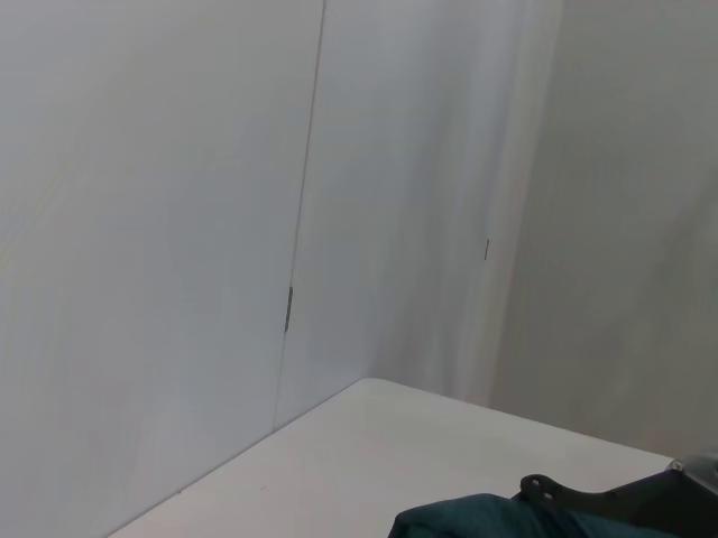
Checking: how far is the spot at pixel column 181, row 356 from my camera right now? 49.0 centimetres.
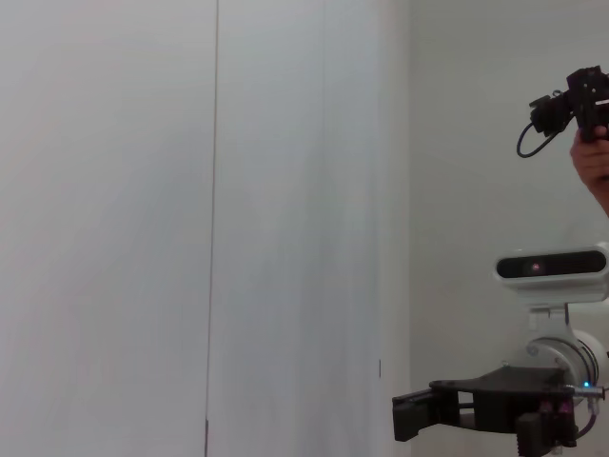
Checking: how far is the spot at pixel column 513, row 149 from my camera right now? 161.3 centimetres.
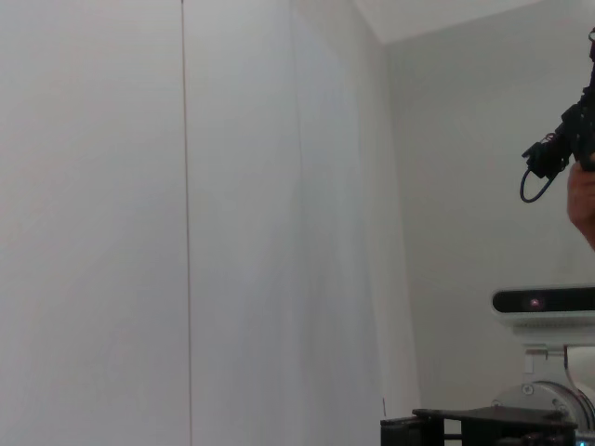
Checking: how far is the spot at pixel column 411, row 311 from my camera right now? 166.8 centimetres.
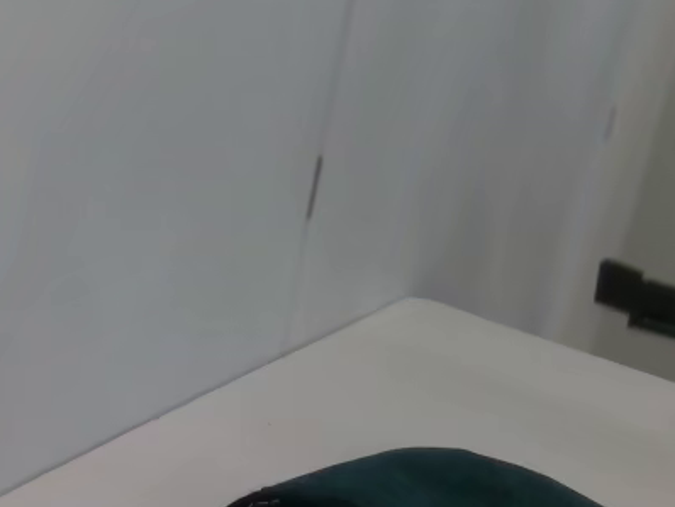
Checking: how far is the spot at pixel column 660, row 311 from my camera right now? 55.7 centimetres.
